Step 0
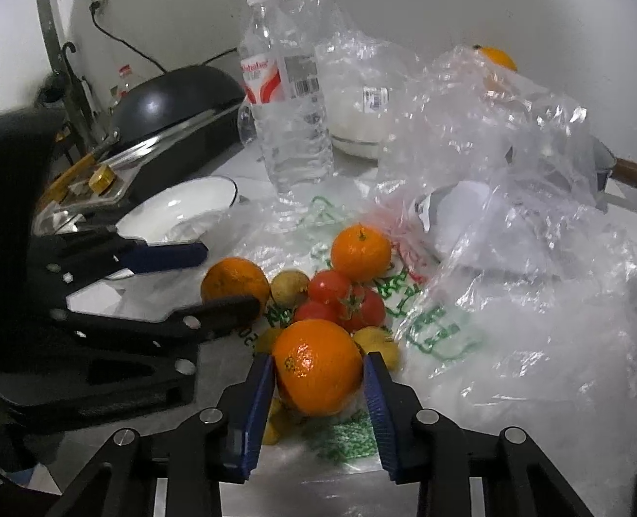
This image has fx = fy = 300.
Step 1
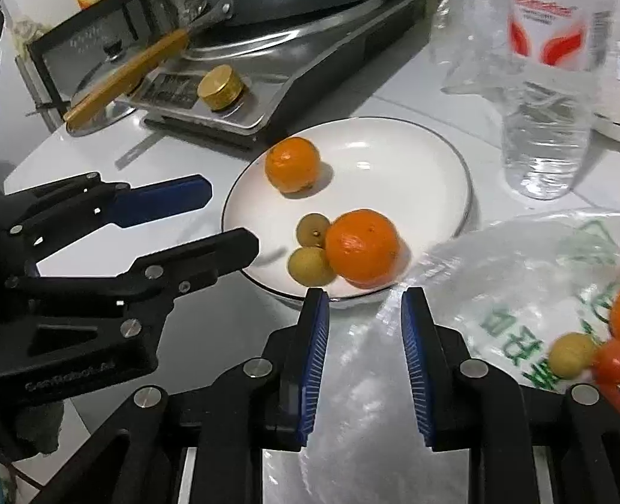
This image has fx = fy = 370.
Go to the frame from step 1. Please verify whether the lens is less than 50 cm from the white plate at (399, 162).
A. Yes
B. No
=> A. Yes
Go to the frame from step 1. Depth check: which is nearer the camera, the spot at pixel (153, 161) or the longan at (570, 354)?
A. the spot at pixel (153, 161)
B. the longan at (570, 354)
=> B. the longan at (570, 354)
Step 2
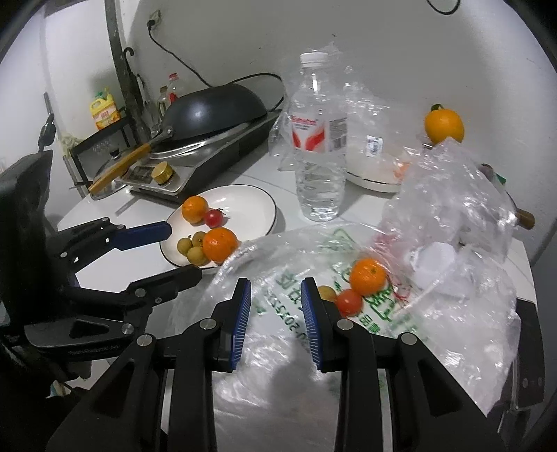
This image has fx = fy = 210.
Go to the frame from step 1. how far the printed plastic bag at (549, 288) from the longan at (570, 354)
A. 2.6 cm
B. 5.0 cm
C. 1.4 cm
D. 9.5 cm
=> B. 5.0 cm
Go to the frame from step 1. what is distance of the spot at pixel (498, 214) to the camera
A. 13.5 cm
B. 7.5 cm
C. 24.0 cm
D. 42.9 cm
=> C. 24.0 cm
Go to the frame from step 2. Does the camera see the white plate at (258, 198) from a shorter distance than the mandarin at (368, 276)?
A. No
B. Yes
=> A. No
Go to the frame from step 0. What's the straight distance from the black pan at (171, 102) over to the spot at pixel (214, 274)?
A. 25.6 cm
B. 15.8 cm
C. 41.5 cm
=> C. 41.5 cm
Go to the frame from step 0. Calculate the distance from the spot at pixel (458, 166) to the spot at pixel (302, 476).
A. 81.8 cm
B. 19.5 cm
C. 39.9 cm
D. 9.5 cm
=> B. 19.5 cm
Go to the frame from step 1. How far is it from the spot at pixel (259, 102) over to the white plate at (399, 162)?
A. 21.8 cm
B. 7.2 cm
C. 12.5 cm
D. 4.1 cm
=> C. 12.5 cm
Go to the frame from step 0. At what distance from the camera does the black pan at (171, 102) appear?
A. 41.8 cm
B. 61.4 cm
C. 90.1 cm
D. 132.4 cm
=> A. 41.8 cm
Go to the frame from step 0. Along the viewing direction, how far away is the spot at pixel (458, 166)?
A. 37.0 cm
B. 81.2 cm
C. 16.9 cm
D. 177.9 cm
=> C. 16.9 cm
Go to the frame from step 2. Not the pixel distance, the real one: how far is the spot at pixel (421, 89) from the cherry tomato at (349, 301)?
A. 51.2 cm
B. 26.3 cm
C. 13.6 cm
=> A. 51.2 cm
